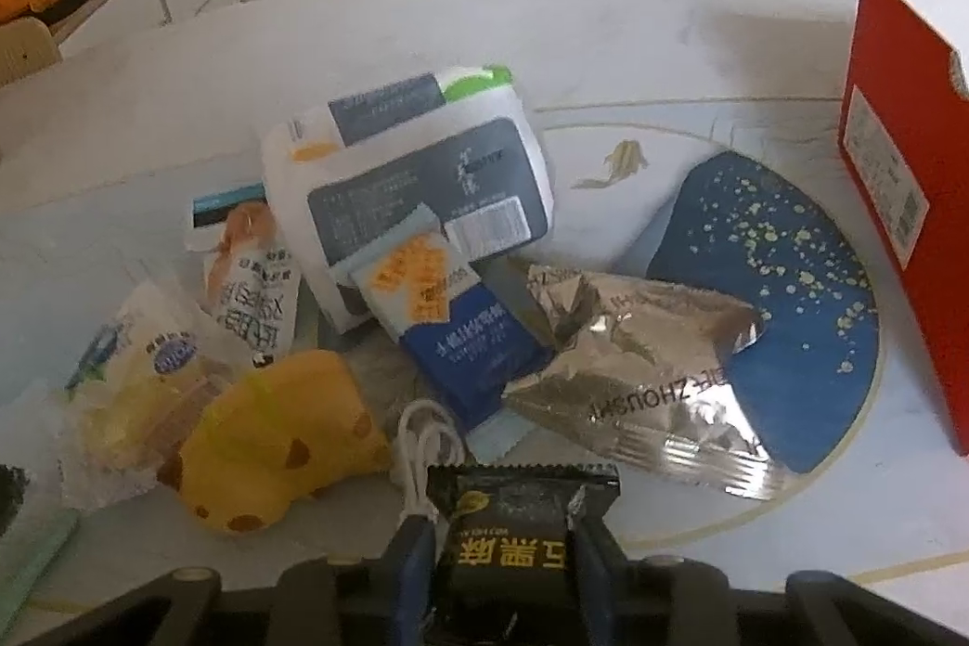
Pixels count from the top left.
The yellow plush toy @ (296, 428) or the blue packet @ (415, 281), farther from camera?

the blue packet

Could a parallel gripper set to 9.3 cm close around the yellow plush toy @ (296, 428)? (yes/no)

yes

Pick the farther one: the small black snack packet @ (508, 608) or the silver foil bag @ (637, 385).

the silver foil bag

